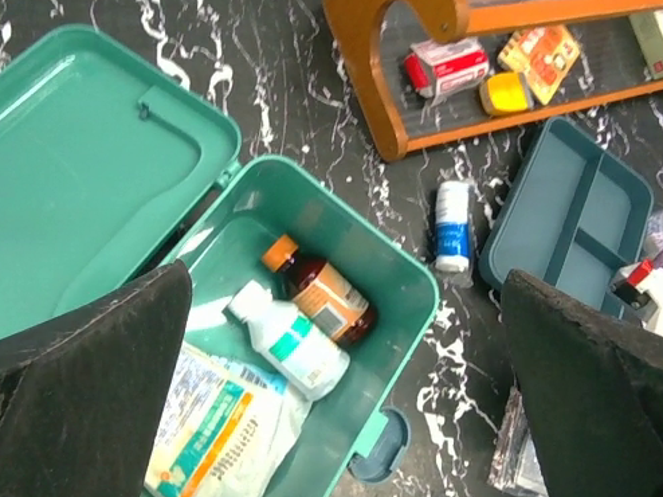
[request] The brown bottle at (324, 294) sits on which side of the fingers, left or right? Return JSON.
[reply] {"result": "left"}
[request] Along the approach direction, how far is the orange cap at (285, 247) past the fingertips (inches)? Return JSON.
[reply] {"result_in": 6.4}
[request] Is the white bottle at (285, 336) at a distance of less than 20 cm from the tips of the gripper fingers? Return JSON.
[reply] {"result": false}
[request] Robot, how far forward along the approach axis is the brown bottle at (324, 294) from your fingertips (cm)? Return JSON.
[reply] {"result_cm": 13.1}
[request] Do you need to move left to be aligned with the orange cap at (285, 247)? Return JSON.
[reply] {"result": true}
